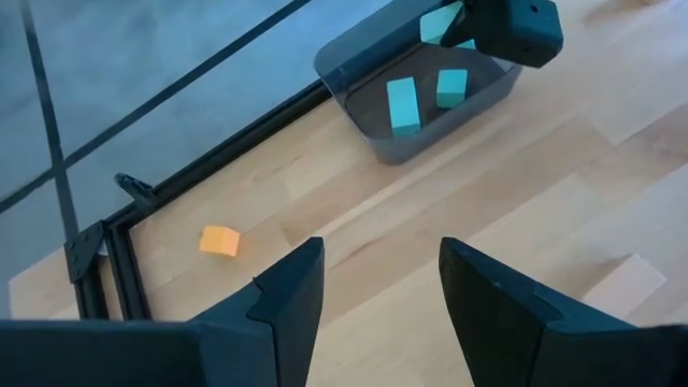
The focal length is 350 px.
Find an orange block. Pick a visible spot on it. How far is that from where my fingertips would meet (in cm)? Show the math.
Where the fingertips would meet: pixel (379, 258), depth: about 11.0 cm
Orange block: pixel (219, 241), depth: about 38.9 cm
Ahead = object depth - fingertip depth = 38.9 - 11.0 = 27.9 cm
Right of the fingertips: about -15.3 cm
Down from the fingertips: about 3.0 cm
Straight-line distance = sqrt(ahead^2 + right^2 + down^2) = sqrt(27.9^2 + (-15.3)^2 + 3.0^2) = 32.0 cm
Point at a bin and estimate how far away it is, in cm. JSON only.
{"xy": [355, 97], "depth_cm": 44.1}
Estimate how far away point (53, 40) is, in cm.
205.9
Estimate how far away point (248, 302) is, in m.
0.067
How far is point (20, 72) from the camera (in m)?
2.040
